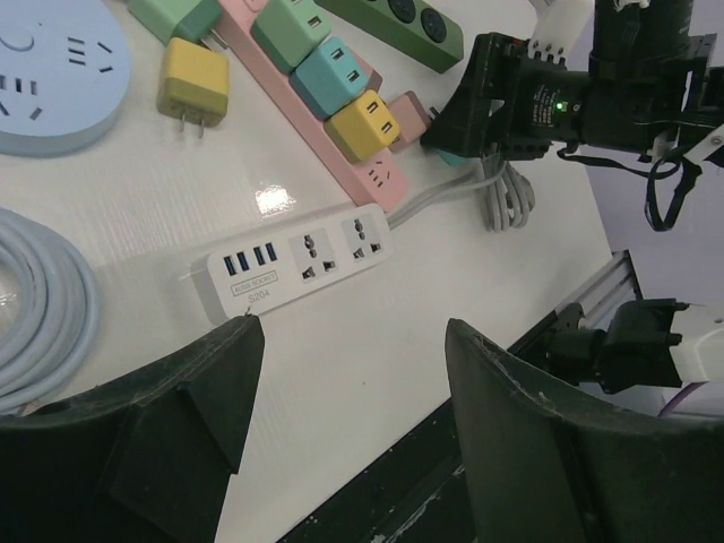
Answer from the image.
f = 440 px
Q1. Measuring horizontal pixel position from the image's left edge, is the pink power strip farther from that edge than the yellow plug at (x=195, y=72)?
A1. yes

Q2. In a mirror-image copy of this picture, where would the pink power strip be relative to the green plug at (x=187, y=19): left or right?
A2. left

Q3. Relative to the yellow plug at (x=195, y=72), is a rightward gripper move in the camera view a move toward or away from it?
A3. away from

